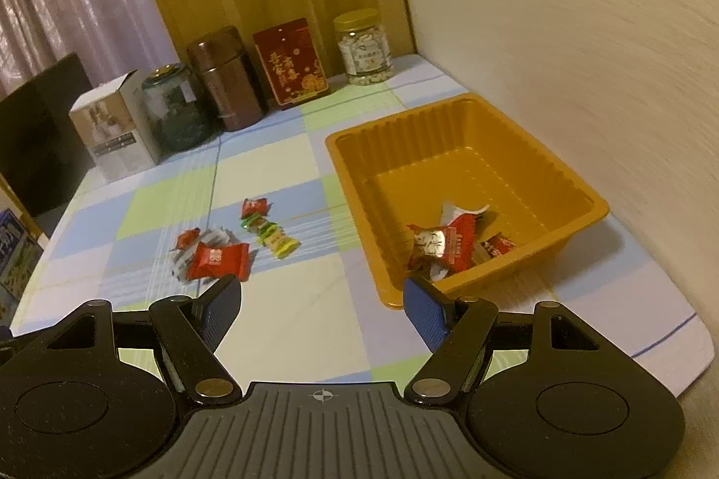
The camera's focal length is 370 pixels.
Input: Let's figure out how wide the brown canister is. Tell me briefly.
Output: Around 97 millimeters, I'd say.
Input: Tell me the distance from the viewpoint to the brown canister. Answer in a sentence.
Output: It's about 641 millimeters away.
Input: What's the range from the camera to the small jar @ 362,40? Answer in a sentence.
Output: It's about 656 millimeters away.
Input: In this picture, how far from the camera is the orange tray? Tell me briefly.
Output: Roughly 467 millimeters.
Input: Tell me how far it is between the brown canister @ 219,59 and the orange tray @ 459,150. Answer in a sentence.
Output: It's about 453 millimeters.
